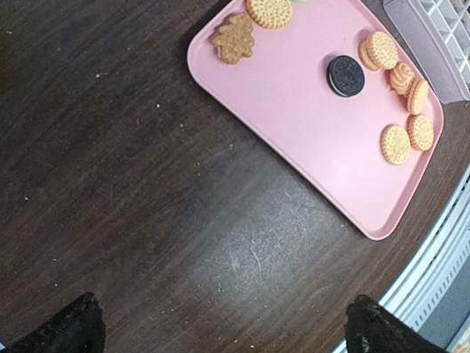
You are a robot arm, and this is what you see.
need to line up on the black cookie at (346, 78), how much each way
13cm right and 5cm up to line up with the black cookie at (346, 78).
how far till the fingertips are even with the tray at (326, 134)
That'd be 22cm.
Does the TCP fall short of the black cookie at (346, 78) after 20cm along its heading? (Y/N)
Y.
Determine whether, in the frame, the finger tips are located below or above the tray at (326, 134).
In the frame, the finger tips are below the tray at (326, 134).
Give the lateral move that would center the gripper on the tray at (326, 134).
Around 11cm right.
